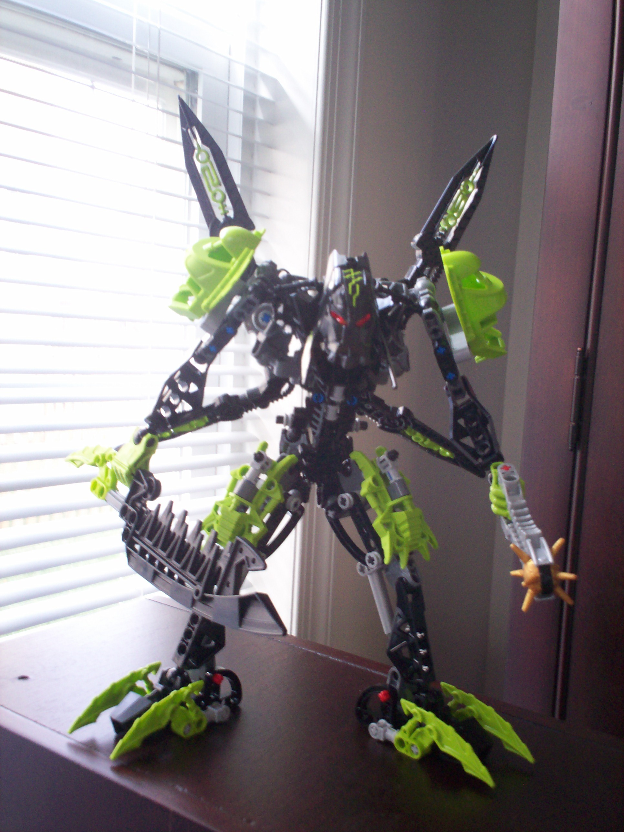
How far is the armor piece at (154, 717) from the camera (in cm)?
38.7
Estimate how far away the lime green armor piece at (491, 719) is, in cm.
40.2
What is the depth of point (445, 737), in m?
0.37
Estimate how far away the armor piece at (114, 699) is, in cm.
40.9
